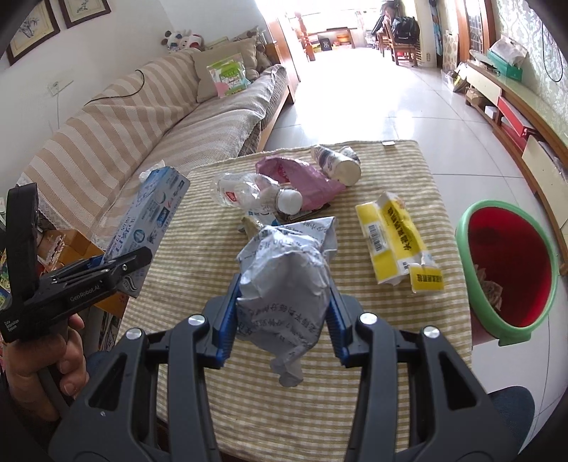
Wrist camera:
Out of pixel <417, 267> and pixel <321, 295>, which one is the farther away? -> Pixel <417, 267> is the more distant one.
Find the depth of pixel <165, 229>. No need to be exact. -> Roughly 21 cm.
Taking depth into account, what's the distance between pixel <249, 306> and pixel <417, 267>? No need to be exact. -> Close to 18 cm.
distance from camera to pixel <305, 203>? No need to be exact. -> Close to 30 cm.
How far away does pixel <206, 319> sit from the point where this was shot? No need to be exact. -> Around 8 cm.
